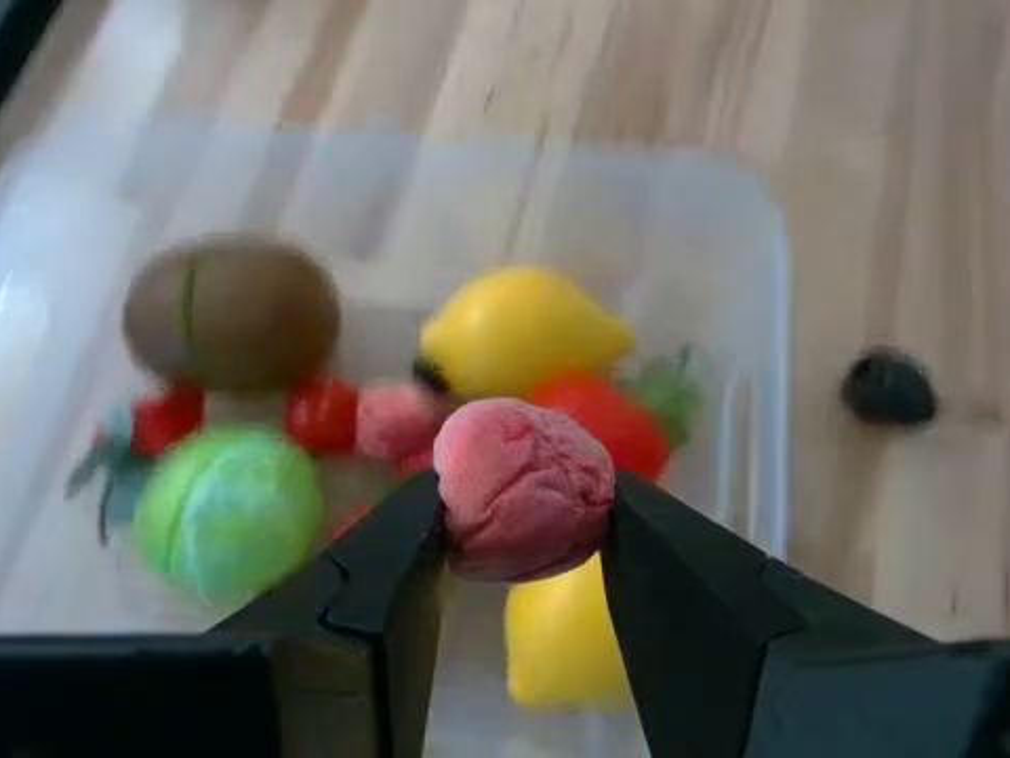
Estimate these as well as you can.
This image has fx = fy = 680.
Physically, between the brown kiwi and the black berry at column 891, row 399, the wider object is the brown kiwi.
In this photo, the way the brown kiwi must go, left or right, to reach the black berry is right.
